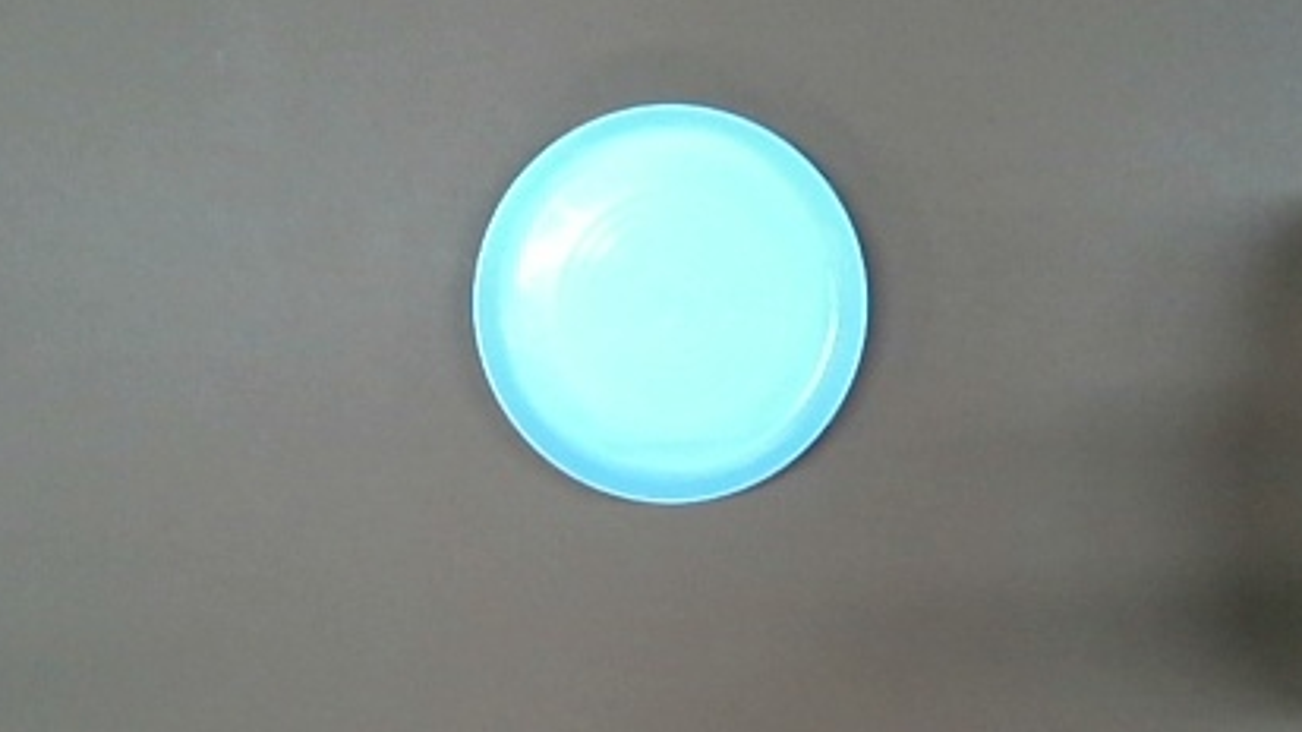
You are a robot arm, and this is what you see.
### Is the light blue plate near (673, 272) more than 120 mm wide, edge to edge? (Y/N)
Y

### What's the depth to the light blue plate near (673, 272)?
The light blue plate near (673, 272) sits about 22.8 in away.

